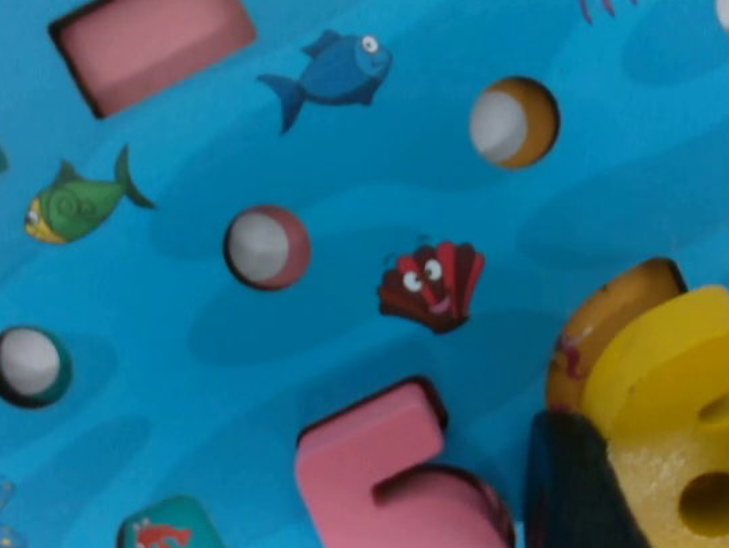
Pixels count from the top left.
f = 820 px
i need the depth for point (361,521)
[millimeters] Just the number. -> 119
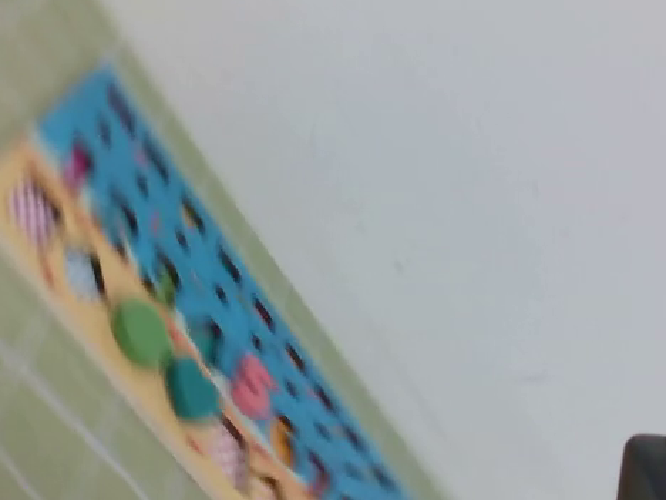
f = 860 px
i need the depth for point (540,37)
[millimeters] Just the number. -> 583
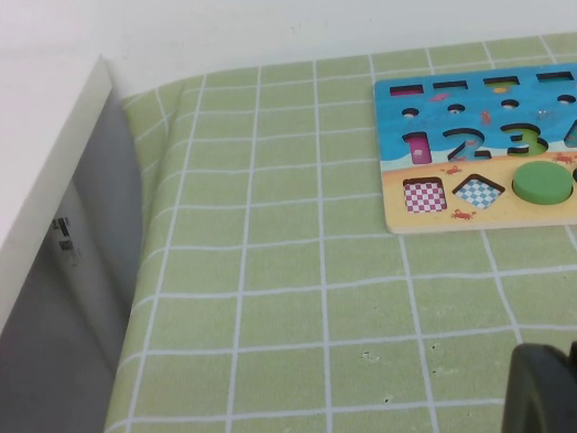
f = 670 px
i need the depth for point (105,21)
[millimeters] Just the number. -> 592
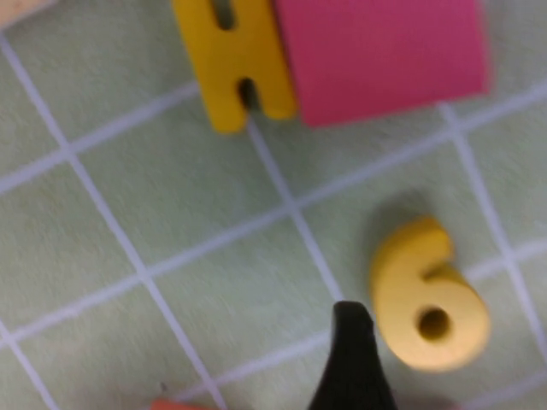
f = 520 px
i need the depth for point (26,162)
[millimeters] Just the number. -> 154
